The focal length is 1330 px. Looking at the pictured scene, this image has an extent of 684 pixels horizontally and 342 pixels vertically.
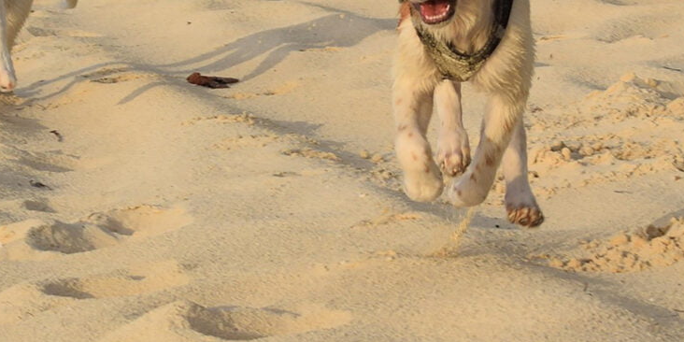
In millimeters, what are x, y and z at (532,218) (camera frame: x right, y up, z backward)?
(636, -158, -4488)

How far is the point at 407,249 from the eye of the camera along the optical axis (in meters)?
4.48

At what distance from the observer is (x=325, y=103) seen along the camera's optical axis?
6.62 m

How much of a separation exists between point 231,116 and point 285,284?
2.18 metres

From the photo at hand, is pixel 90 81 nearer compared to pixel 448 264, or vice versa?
pixel 448 264

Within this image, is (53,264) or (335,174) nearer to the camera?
(53,264)

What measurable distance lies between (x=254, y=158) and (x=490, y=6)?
62.1 inches

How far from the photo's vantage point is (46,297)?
414 centimetres

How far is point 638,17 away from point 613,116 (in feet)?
5.98

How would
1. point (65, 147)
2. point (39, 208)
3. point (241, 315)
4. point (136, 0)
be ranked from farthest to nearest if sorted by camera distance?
point (136, 0)
point (65, 147)
point (39, 208)
point (241, 315)

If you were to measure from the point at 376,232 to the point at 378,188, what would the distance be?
524 mm

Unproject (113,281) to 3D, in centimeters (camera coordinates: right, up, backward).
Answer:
(-75, -36, -432)

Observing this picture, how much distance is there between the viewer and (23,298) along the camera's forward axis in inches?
163

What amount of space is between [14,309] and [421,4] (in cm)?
159

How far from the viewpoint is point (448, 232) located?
4637 millimetres

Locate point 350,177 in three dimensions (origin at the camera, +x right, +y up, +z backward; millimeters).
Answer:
(35, -24, -5318)

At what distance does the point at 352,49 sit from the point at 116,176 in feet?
7.21

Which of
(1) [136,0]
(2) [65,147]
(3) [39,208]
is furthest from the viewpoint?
(1) [136,0]

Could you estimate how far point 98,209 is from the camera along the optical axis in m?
5.12

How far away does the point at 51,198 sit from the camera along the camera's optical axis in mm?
5310

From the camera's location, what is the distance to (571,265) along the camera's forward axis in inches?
169

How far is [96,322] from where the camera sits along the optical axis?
12.8 feet

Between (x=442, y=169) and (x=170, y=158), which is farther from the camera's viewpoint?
(x=170, y=158)
